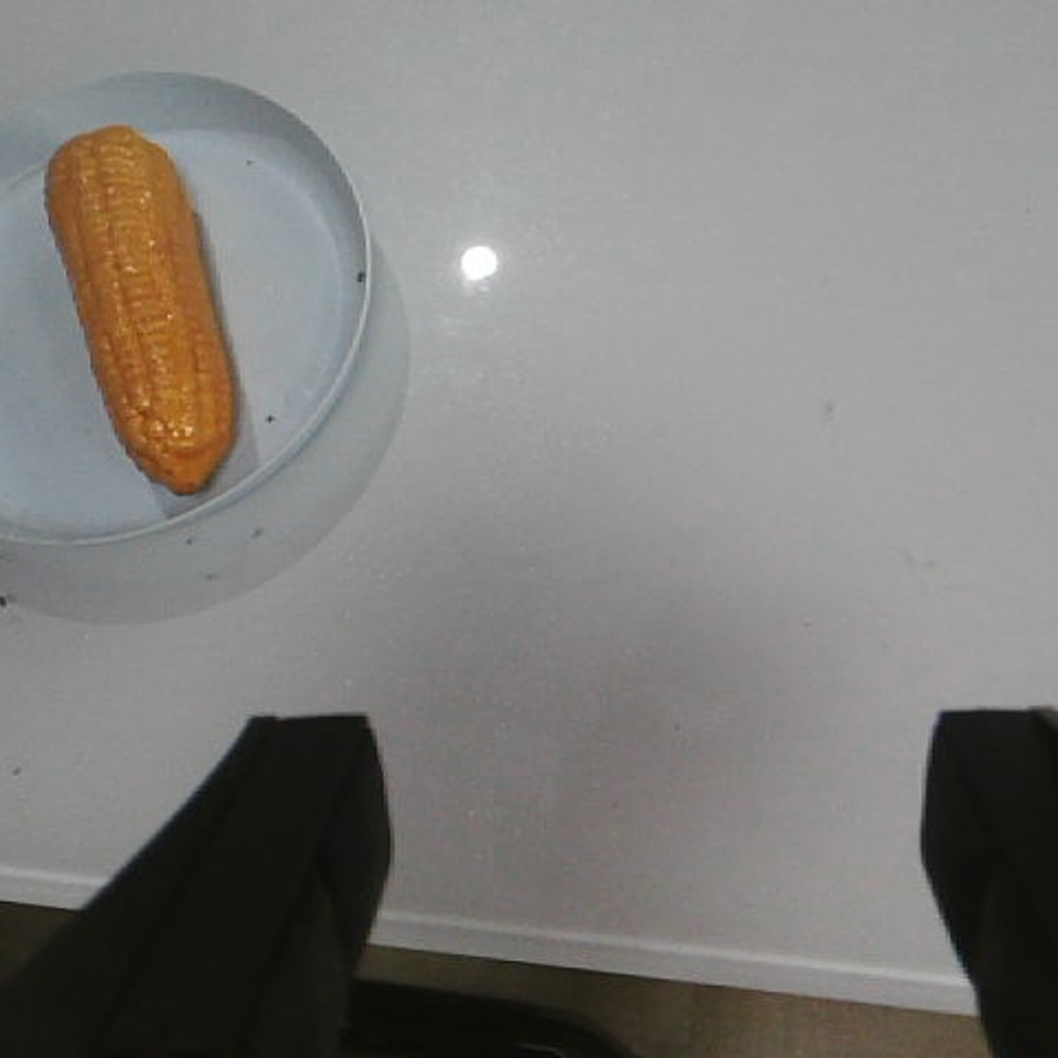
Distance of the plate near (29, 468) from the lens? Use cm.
38.2 cm.
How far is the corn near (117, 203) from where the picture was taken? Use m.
0.365 m.
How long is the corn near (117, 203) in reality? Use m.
0.130 m.
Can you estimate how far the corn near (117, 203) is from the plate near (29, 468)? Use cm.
9.7 cm.
